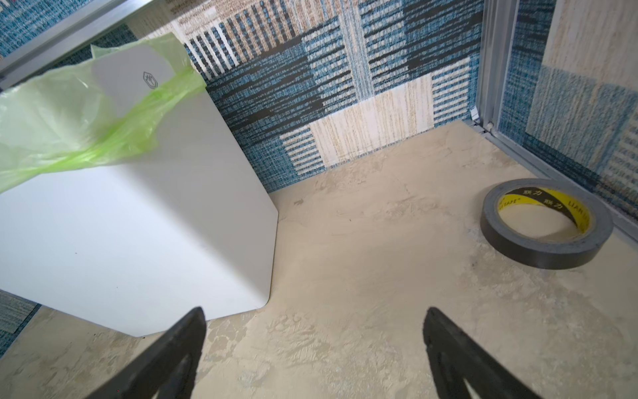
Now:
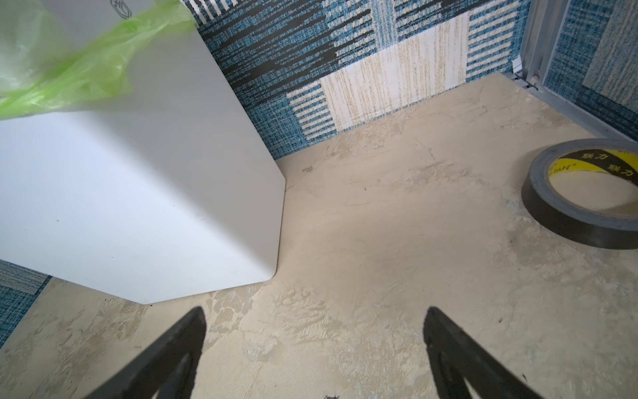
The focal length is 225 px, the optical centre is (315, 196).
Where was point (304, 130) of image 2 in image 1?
[295, 166]
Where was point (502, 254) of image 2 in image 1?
[466, 276]
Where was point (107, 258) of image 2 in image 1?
[112, 288]
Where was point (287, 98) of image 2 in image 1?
[280, 139]
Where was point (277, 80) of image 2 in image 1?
[271, 124]
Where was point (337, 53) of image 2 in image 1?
[323, 103]
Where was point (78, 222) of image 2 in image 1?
[94, 254]
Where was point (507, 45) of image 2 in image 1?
[465, 98]
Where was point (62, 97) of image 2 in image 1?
[108, 155]
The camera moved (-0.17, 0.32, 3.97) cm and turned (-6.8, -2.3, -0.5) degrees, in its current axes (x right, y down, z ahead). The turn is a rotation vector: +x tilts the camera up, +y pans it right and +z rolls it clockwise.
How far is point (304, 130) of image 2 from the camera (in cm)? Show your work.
Match in image 1: (295, 166)
Lens distortion: small
Corrected for the turn = (295, 166) rotated by (6.8, 2.3, 0.5) degrees = (304, 138)
Parallax in y = 138 - 130 = 8 px, too small to triangulate
Depth by eye ≈ 48.5 cm
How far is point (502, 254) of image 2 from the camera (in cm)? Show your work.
Match in image 1: (466, 276)
Lens distortion: small
Corrected for the turn = (466, 276) rotated by (6.8, 2.3, 0.5) degrees = (473, 250)
Parallax in x = 473 - 502 = -29 px
Pixels from centre = 473 - 315 = 158 px
Depth = (focal length · move right - pixels from centre · move ahead) / parallax = (225 · (-0.17) - 158 · 3.97) / (-29) = (-38.25 - 627.26) / (-29) = -665.51 / (-29) = 22.9 cm
